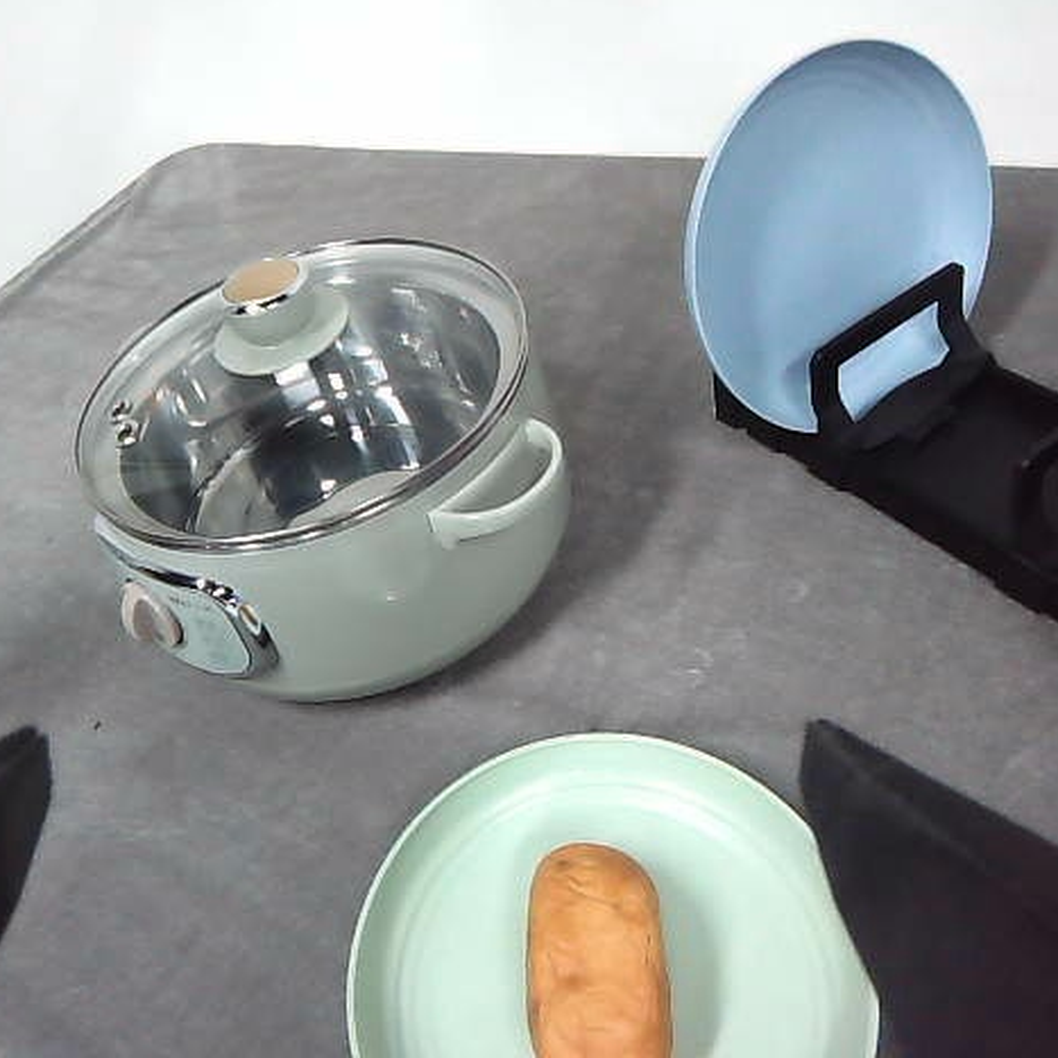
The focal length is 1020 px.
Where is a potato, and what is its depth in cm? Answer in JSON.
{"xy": [601, 959], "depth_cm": 37.1}
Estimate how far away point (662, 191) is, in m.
0.823
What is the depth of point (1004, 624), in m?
0.479
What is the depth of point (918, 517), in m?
0.521
